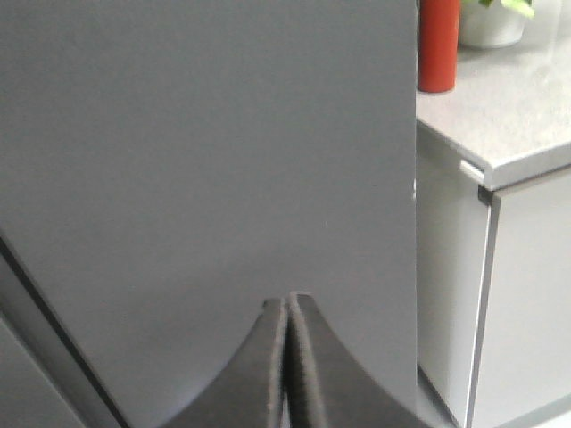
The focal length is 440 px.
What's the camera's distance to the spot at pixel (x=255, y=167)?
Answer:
43.7 cm
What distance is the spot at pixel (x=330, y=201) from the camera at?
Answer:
48.7 cm
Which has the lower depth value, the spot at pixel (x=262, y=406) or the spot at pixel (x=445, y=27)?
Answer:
The spot at pixel (x=262, y=406)
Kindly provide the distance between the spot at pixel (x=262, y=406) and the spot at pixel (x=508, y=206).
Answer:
70.6 cm
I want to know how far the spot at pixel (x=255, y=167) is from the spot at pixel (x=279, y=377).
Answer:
36.6 cm
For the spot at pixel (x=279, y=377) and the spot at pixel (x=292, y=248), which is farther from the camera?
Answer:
The spot at pixel (x=292, y=248)
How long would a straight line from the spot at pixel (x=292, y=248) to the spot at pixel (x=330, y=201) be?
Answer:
7.1 cm
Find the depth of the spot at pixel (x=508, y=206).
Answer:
68.2 cm
